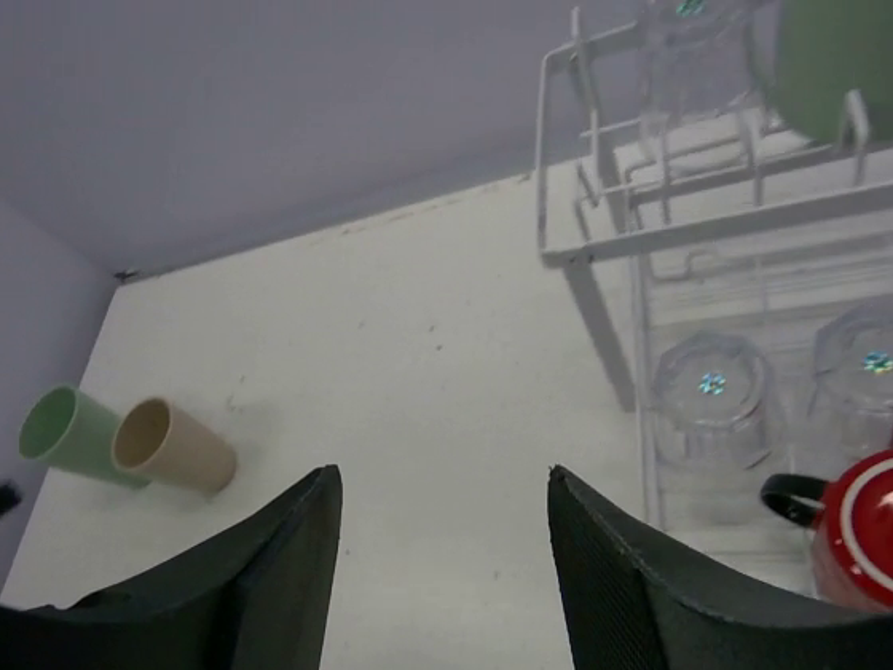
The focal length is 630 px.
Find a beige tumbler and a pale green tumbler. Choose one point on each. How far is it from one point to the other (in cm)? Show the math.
Beige tumbler: pixel (163, 445), depth: about 58.1 cm
Pale green tumbler: pixel (67, 431), depth: about 61.3 cm
Offset across the image: about 11.1 cm
Depth offset = 61.3 - 58.1 = 3.2 cm
Total distance = sqrt(offset across the image^2 + depth offset^2) = sqrt(11.1^2 + 3.2^2) = 11.6 cm
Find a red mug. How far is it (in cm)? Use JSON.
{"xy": [874, 519], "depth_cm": 29.1}
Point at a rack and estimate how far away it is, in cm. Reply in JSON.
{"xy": [804, 219], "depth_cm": 25.7}
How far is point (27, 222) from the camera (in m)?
0.881
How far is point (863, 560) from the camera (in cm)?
28.5
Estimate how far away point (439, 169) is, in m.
0.722
